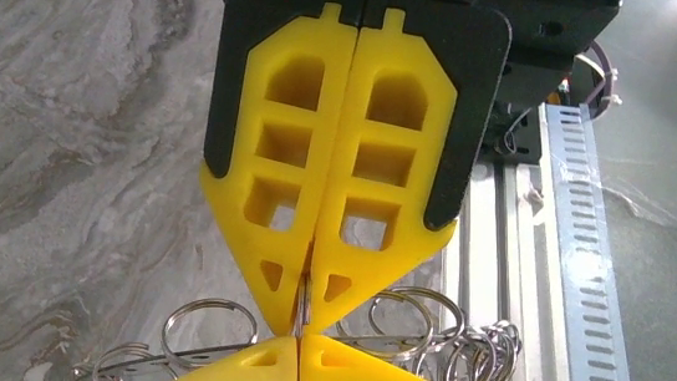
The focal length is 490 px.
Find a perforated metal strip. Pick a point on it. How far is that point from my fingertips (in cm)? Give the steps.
Where the fingertips would meet: pixel (296, 366), depth: about 9.3 cm
Perforated metal strip: pixel (597, 352), depth: about 34.8 cm
Ahead = object depth - fingertip depth = 34.8 - 9.3 = 25.5 cm
Right of the fingertips: about 22.1 cm
Down from the fingertips: about 8.8 cm
Total distance = sqrt(ahead^2 + right^2 + down^2) = sqrt(25.5^2 + 22.1^2 + 8.8^2) = 34.9 cm
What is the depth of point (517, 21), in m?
0.113
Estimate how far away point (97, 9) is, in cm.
57.1
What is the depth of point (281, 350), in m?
0.082
